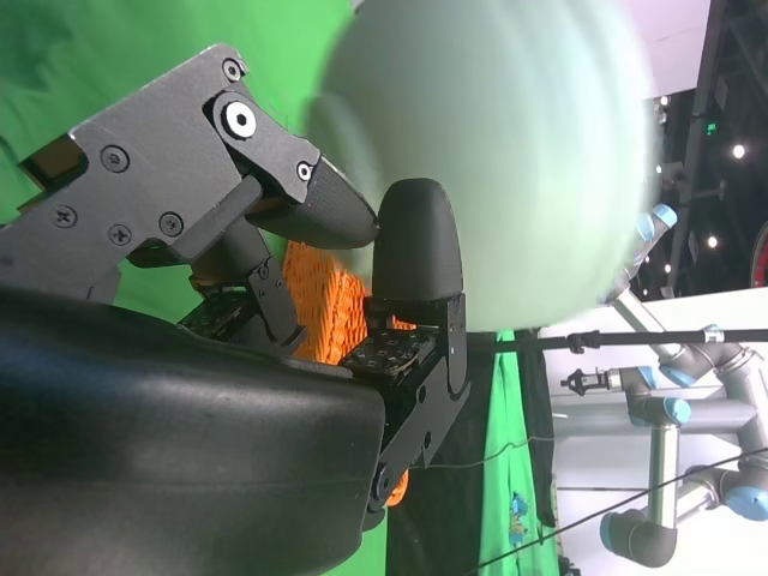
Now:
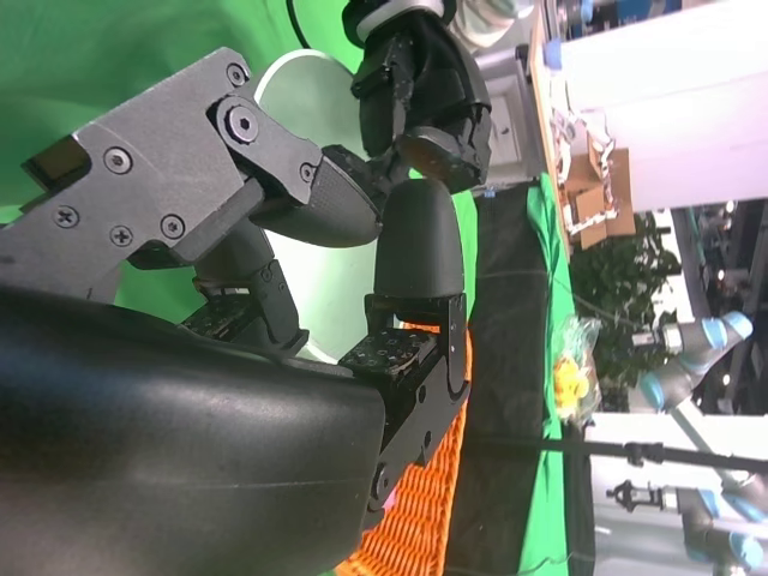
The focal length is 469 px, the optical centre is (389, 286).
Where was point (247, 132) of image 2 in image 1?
moved
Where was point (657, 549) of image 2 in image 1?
[607, 423]
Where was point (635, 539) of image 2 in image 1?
[588, 418]
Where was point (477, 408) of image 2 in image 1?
hidden
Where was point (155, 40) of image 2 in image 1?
out of view
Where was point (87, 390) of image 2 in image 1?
on the gripper
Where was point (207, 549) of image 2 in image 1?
on the gripper
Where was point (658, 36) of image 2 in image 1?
out of view
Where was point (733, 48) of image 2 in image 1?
out of view
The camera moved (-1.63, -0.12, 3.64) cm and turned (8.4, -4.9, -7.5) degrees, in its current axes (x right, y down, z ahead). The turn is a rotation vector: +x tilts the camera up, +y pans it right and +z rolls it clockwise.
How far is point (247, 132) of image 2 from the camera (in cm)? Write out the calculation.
In image 1: it moved, so can't triangulate
Depth by eye ≈ 10.8 cm
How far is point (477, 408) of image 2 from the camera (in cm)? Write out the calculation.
In image 1: hidden, so can't triangulate
Depth by eye ≈ 98.6 cm
